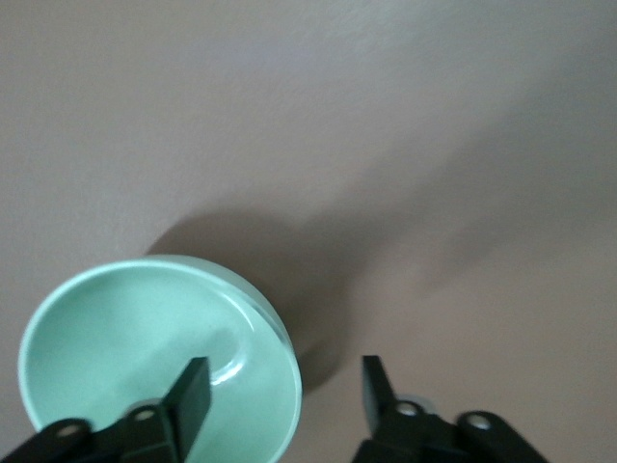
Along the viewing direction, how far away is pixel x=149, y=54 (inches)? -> From the viewpoint of this photo, pixel x=149, y=54 is 7.6 inches away.
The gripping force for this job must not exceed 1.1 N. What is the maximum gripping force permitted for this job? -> The maximum permitted gripping force is 1.1 N.
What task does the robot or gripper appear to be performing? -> Grasping or releasing a bowl
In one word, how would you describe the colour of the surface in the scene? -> Grey
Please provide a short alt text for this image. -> A mint-green bowl sits on a plain surface with one black gripper finger over it and the other beside it.
